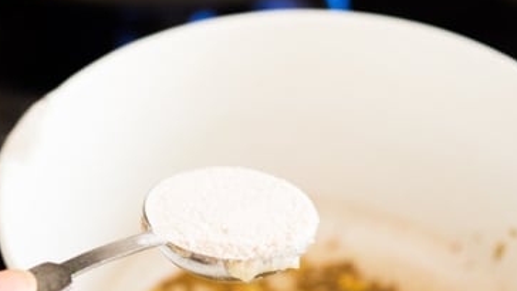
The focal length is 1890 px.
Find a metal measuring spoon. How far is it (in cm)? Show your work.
Position in the image: (208, 229)
Endpoints: (31, 268), (313, 206)
Size in pixels = √((313 − 31)² + (268 − 206)²) = 289 px
Actual size ≈ 7.2 cm
Distance = focal length × actual size / size in pixels = 1890 × 7.2 / 289 = 47.1 cm
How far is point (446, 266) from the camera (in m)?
0.562
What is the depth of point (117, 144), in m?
0.528
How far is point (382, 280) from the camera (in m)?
0.560
